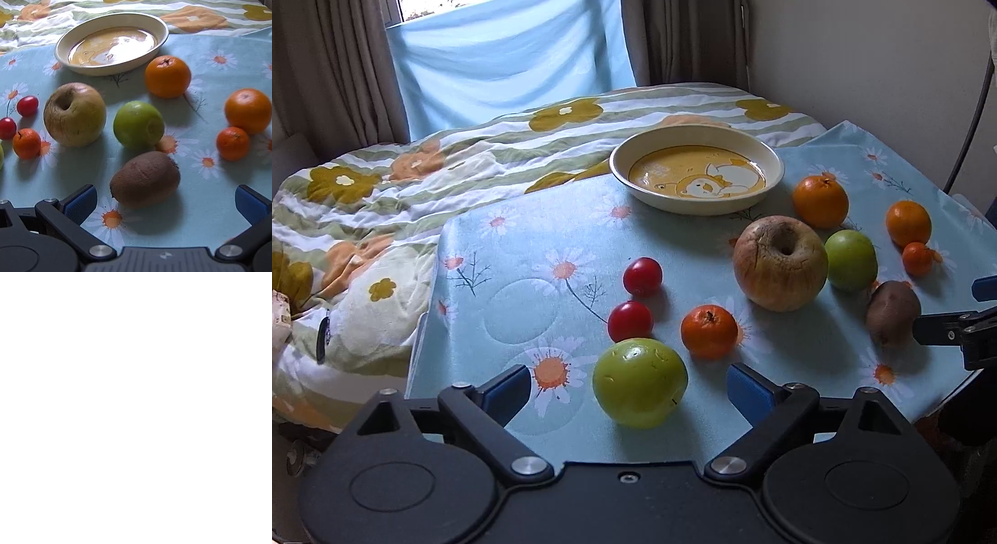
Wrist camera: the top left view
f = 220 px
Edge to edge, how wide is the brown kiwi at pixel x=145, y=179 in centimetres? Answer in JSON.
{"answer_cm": 6.4}
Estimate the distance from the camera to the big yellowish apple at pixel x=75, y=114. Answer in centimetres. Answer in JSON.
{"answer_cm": 20.7}
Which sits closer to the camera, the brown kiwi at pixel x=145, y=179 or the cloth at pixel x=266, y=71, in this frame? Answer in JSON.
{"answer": "brown kiwi"}
